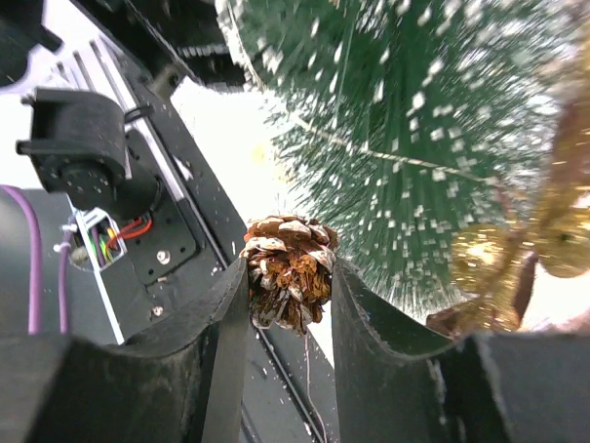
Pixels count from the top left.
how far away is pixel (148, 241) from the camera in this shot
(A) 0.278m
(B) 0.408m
(B)
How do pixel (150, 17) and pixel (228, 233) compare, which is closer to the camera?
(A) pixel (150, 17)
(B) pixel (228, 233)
(A)
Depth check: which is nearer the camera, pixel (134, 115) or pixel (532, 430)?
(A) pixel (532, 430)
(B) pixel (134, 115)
(A)
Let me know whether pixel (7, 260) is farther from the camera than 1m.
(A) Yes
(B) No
(B)
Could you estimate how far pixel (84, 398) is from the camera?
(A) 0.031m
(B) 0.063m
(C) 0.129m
(A)
